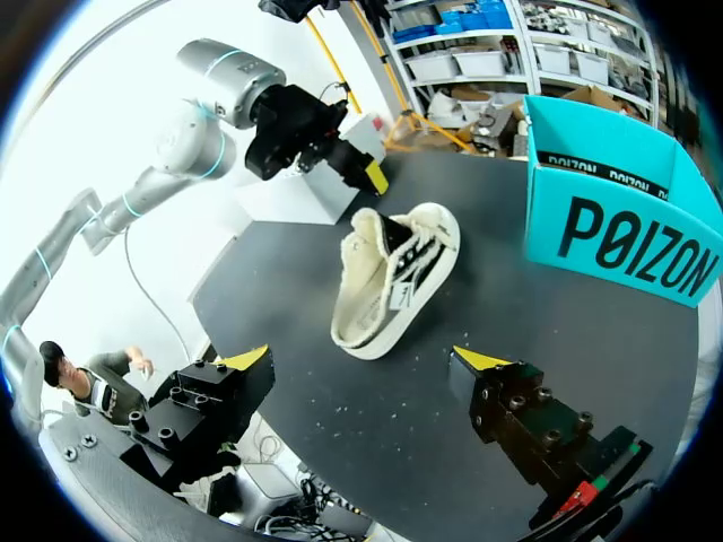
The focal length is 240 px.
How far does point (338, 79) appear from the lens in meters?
1.71

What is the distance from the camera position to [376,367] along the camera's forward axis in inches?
11.53

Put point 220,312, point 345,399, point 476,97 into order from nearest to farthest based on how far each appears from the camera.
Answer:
point 345,399, point 220,312, point 476,97

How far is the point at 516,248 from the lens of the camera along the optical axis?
303mm

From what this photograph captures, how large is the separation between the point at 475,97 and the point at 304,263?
2291 millimetres

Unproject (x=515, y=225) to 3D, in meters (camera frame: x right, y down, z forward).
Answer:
(0.246, -0.070, 0.325)

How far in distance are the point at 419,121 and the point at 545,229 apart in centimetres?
240.7

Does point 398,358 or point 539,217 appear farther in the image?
point 398,358

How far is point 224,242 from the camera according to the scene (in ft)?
3.84

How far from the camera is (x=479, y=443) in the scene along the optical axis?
0.606 ft

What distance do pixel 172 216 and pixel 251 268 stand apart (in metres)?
1.12

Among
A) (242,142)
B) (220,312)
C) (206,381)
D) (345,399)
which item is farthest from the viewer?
(242,142)

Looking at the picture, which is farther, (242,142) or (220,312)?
(242,142)

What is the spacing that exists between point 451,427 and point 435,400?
0.04 meters

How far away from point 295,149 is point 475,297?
0.29 m

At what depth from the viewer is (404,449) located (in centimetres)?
21.3

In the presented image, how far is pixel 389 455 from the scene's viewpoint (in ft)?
0.70

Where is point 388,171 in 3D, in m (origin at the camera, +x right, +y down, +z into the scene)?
(0.063, -0.250, 0.573)

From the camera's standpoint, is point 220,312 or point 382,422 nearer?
point 382,422

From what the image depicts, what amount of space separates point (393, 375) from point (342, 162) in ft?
0.88

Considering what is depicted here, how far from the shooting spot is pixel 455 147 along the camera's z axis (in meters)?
1.81

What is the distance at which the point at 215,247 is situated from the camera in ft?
3.94

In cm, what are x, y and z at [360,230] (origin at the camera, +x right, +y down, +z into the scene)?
(-0.3, -4.8, 30.2)
